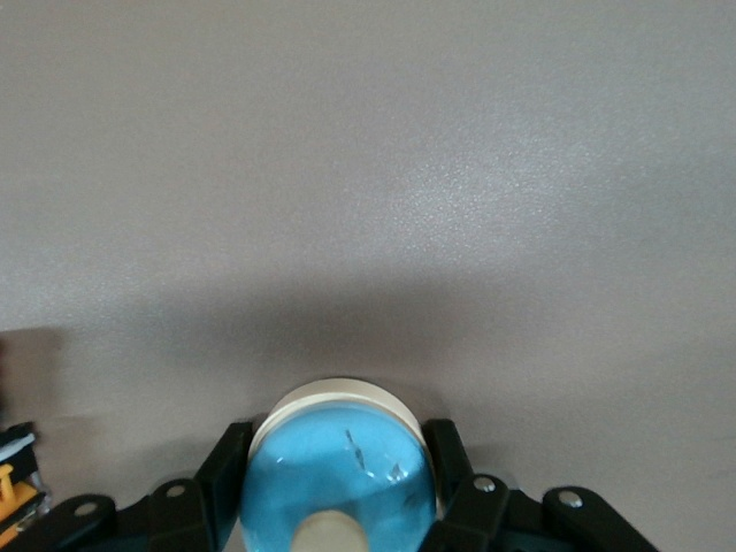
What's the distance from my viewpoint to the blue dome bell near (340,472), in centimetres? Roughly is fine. 12
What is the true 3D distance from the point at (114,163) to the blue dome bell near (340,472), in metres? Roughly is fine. 0.13
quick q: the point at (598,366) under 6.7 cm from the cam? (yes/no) no
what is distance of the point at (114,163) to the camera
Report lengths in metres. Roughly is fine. 0.15
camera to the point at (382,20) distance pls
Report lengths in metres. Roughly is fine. 0.15
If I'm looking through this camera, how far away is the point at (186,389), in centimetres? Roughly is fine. 16
